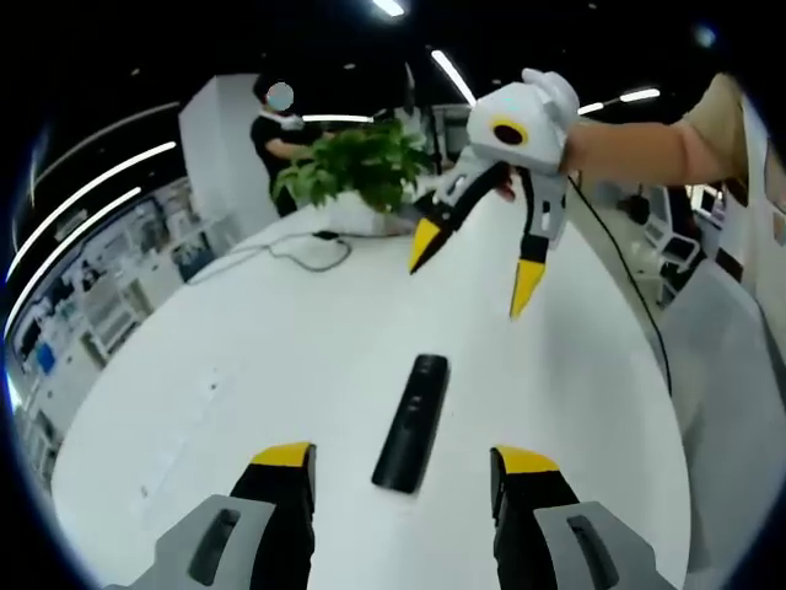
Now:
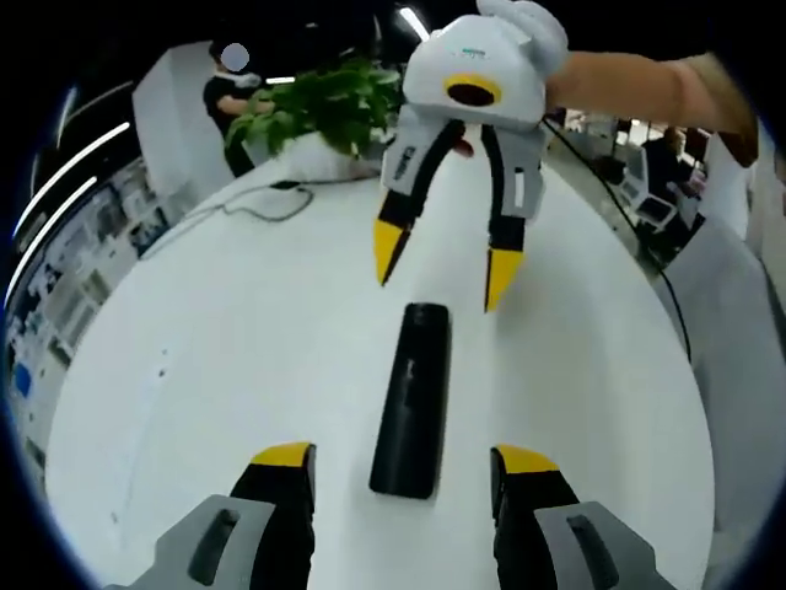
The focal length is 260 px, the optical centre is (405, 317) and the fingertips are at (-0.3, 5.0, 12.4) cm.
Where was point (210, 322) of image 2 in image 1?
[257, 351]
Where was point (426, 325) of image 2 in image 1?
[430, 369]
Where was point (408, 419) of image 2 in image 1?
[406, 435]
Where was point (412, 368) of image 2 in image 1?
[415, 401]
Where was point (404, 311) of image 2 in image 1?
[416, 359]
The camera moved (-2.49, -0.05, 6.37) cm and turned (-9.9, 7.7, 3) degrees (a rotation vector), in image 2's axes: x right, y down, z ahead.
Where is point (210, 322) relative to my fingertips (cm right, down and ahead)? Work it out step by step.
In image 1: (257, 351)
Lens distortion: too large to triangulate
Estimated depth: about 24.3 cm
Right of the camera: about -22.9 cm
Down from the camera: about 0.7 cm
Offset = (right, down, depth) - fingertips = (-22.9, 0.7, 24.3) - (-0.3, 5.0, 12.4) = (-22.6, -4.3, 11.9) cm
Between the fingers? no
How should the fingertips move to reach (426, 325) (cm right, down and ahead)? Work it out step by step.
In image 1: (430, 369)
Lens distortion: small
With the camera's turn undone = (430, 369) rotated by (9.9, -7.7, -3) degrees = (396, 323)
Parallax in x = 396 - 426 = -30 px
Pixels from centre = 396 - 405 = -9 px
Depth = (focal length * move right - pixels from centre * move ahead) / parallax = (260 * (-2.49) - (-9) * 6.37) / (-30) = (-647.4 - (-57.33)) / (-30) = -590.07 / (-30) = 19.7 cm
Right of the camera = (x - centre x) * depth / focal length = (426 - 405) * 19.7 / 260 = 1.6 cm
Down from the camera = (y - centre y) * depth / focal length = (325 - 317) * 19.7 / 260 = 0.6 cm
Offset = (right, down, depth) - fingertips = (1.6, 0.6, 19.7) - (-0.3, 5.0, 12.4) = (1.9, -4.4, 7.3) cm
Between the fingers? no
